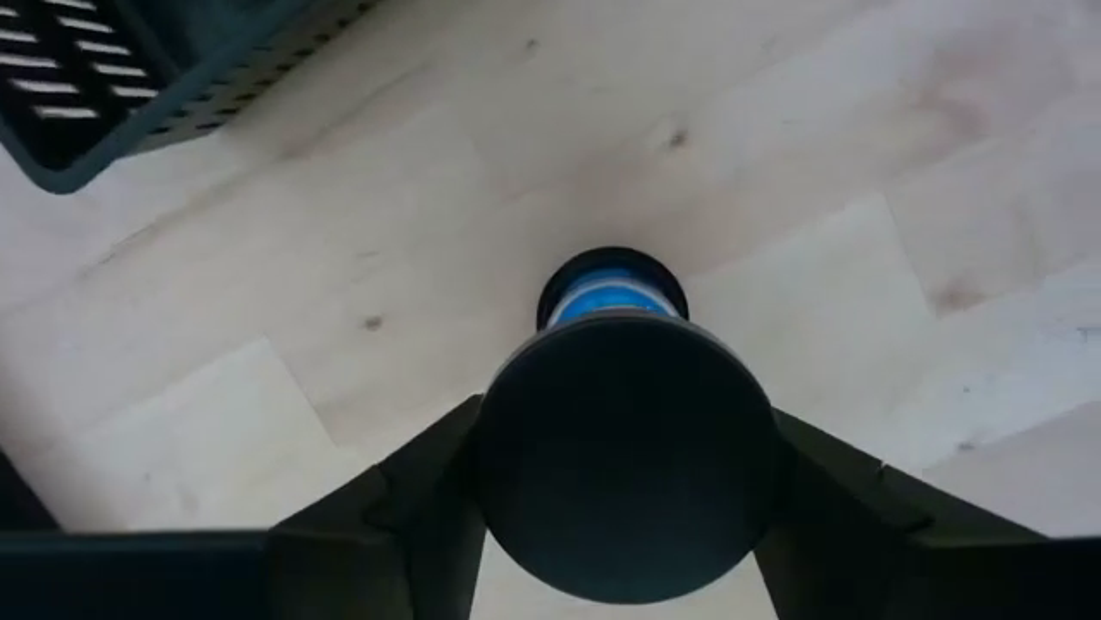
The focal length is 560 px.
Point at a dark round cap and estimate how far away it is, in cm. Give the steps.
Location: (628, 438)
Edges: (475, 456), (780, 456)
Apparent span = 780 − 475 = 305 px
Actual span ≈ 4.5 cm
Distance from the camera = focal length × actual span / apparent span = 560 × 4.5 / 305 = 8.3 cm
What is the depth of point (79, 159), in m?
0.122
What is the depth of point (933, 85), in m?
0.156
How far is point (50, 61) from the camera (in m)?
0.135
